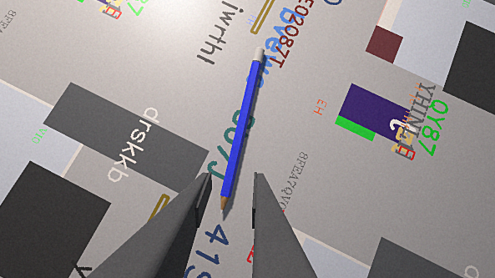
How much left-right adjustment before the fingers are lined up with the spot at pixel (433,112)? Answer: Looks like 149 mm right.
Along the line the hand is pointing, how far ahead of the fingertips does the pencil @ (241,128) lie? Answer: The pencil @ (241,128) is 107 mm ahead.
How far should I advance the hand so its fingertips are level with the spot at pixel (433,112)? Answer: 131 mm.
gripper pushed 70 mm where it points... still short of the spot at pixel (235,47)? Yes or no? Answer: Yes
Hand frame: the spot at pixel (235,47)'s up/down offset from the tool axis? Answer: Move 46 mm up.
